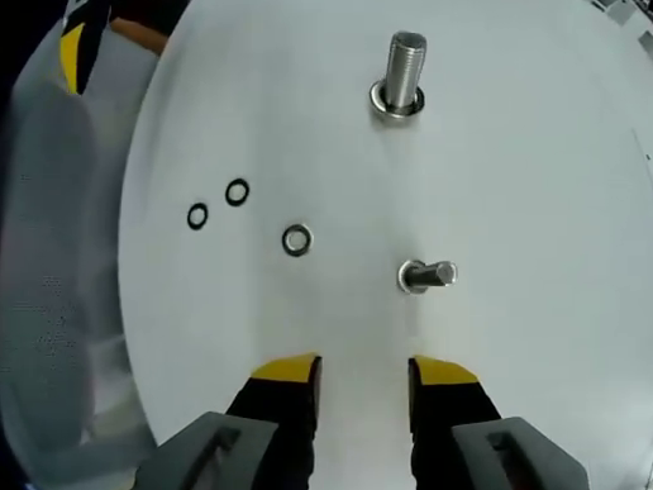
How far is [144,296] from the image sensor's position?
0.546ft

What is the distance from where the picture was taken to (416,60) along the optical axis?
0.350ft

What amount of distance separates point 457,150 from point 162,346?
24.8 centimetres

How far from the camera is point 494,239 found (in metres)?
0.14

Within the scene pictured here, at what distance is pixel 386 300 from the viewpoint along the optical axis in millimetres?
147

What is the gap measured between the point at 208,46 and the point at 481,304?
331mm

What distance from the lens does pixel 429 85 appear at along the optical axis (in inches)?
6.52

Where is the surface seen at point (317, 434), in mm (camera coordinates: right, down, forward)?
(-9, 120, 139)

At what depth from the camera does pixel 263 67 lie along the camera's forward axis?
0.604 feet

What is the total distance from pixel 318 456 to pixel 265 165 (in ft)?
0.64

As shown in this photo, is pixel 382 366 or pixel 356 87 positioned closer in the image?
pixel 382 366

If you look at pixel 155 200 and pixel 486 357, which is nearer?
pixel 486 357

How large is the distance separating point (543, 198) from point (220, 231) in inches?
8.86

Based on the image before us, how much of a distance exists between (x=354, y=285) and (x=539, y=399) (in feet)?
0.54

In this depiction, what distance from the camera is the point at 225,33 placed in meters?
0.20

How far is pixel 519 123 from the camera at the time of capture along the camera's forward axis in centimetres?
15.4

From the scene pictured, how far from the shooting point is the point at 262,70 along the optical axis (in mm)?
184

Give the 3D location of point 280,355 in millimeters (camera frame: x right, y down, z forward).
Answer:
(-29, 65, 150)

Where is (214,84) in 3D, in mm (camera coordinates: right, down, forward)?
(-101, -137, 188)

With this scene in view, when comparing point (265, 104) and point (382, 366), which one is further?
point (265, 104)

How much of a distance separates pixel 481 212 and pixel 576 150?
13.2 centimetres
